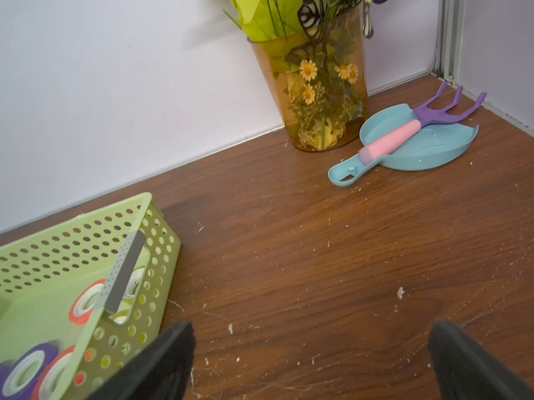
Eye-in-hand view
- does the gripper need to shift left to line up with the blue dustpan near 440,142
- no
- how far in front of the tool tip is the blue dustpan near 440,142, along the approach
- 282 mm
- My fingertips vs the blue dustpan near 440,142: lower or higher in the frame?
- lower
